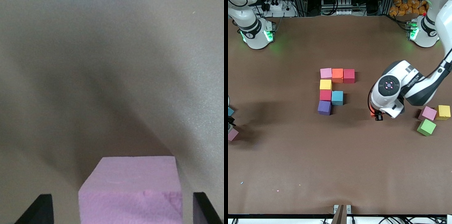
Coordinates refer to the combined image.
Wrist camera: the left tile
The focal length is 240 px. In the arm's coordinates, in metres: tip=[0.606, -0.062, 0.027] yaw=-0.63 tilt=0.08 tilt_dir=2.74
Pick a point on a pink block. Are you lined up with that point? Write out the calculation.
Pink block: pixel (132, 210)
Where the gripper would land: (123, 195)
Offset right in the image ≈ 0.009 m
Offset up in the image ≈ 0.008 m, after correcting for the viewing angle (in raw pixels, the point is below the landing spot)
Image right, in the arm's axes = (cos(yaw), sin(yaw)) = (cos(-0.63), sin(-0.63)) = (0.808, -0.589)
Image up, in the arm's axes = (-sin(yaw), cos(yaw)) = (0.589, 0.808)
Move = offset right * image right + offset up * image up = 0.009 * (0.808, -0.589) + 0.008 * (0.589, 0.808) = (0.012, 0.001) m
Target = tip + move = (0.606, -0.062) + (0.012, 0.001) = (0.618, -0.061) m
Distance to move = sqrt(0.012^2 + 0.001^2) = 0.012 m
Lined up (within 0.02 m)? 0.012 < 0.02, so yes
